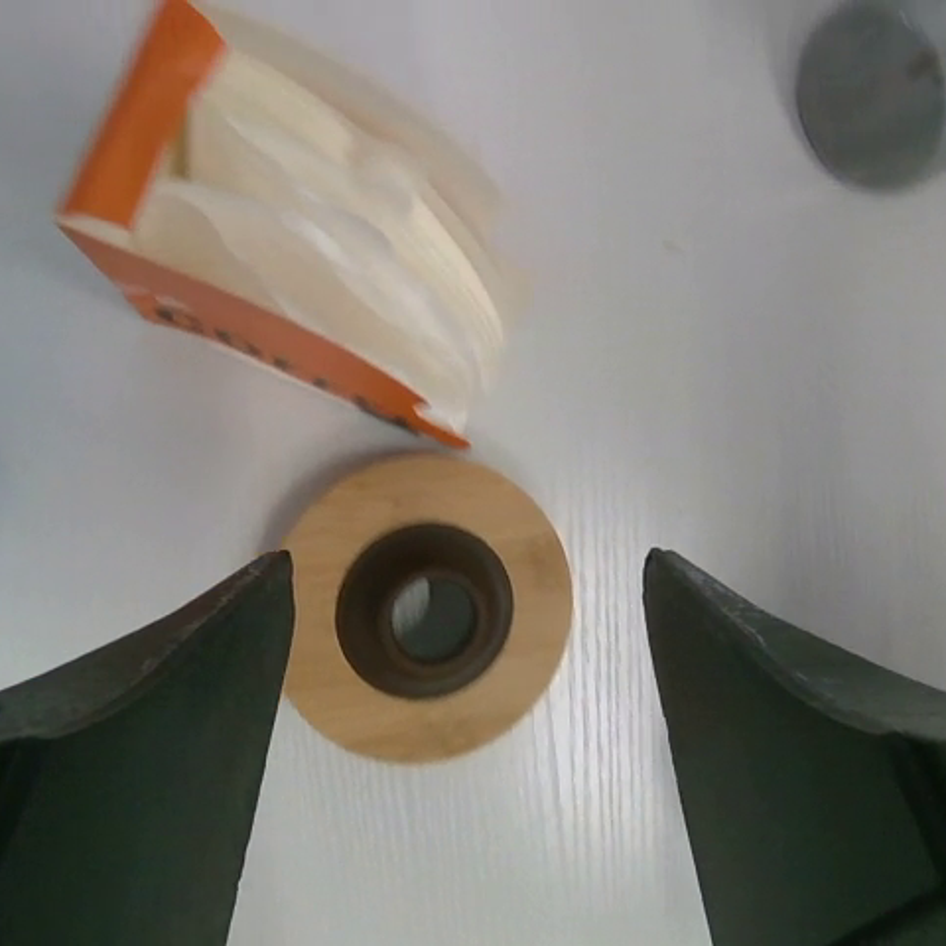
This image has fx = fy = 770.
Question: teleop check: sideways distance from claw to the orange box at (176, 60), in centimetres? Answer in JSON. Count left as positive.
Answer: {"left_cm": 6.2}

